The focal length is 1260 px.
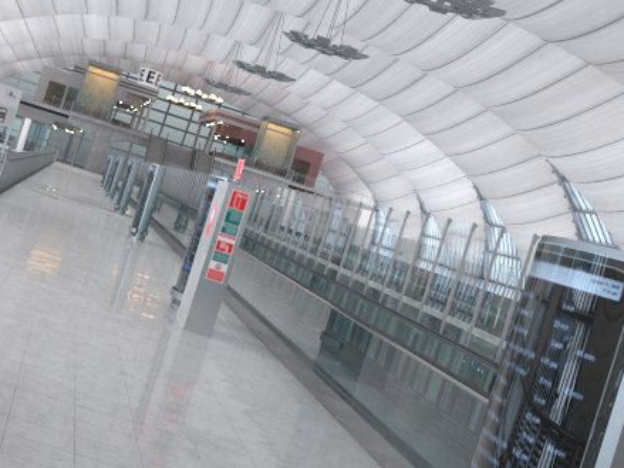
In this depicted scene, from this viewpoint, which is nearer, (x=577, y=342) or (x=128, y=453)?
(x=577, y=342)

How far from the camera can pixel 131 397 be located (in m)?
9.43

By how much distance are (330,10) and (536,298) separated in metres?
60.1

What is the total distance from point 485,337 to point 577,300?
8.90 metres

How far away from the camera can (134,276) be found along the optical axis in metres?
19.8

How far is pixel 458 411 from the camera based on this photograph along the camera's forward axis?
9.10 meters

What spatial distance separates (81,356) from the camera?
10546 mm

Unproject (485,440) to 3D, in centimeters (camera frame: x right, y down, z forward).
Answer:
(66, 79, 499)

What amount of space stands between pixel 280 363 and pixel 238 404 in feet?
12.9

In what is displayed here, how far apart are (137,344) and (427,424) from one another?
3.71 meters

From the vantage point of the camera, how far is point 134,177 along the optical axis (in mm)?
42282

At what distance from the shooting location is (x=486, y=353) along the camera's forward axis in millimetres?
13265

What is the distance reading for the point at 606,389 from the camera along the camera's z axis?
14.5ft

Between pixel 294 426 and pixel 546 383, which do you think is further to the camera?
pixel 294 426

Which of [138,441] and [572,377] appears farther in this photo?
[138,441]

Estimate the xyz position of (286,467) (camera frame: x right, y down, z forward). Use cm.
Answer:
(-18, 160, 878)

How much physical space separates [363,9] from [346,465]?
54669mm

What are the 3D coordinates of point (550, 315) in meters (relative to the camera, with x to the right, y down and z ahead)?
(0.86, 0.29, 4.74)

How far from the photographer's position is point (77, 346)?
433 inches

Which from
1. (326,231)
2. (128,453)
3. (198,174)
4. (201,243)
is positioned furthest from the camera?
(198,174)

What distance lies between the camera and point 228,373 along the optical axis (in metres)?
12.4

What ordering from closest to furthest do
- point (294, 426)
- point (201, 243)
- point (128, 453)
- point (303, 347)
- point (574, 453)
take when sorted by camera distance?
point (574, 453) → point (128, 453) → point (294, 426) → point (303, 347) → point (201, 243)

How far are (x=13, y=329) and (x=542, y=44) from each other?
53.0 metres
